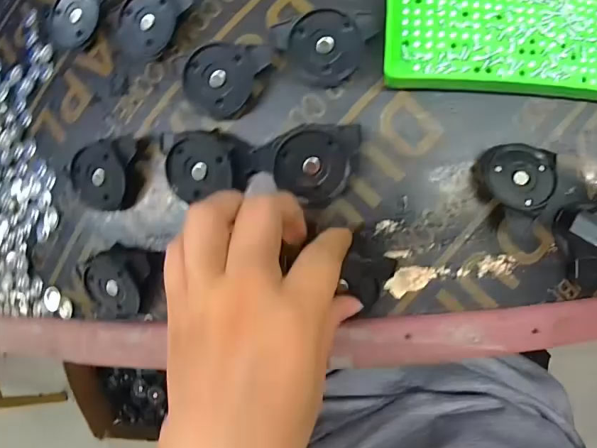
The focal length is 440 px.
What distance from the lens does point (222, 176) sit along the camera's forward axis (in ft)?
0.798

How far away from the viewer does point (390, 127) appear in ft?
0.813

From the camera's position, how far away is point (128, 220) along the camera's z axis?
27.6 cm

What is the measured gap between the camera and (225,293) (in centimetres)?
17.1

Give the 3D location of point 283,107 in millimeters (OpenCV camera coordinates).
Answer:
(-12, -69, 257)

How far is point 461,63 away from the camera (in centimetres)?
22.4

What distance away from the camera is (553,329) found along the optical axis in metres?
0.233

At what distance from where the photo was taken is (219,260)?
17.6 cm

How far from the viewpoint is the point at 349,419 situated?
1.013 ft

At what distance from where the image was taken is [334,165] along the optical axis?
0.237 metres

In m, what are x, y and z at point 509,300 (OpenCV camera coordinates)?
(0.128, 0.049, 0.245)

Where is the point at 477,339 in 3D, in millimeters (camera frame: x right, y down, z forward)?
(103, 70, 238)
